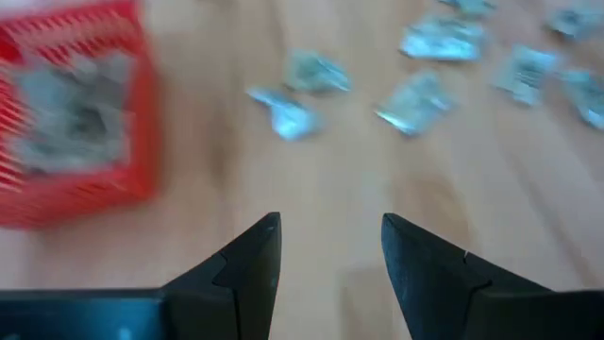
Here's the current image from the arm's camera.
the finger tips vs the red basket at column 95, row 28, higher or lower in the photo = Lower.
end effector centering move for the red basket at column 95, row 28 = 16.4 cm left and 7.9 cm up.
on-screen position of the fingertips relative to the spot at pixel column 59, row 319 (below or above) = Above.
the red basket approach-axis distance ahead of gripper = 14.7 cm.
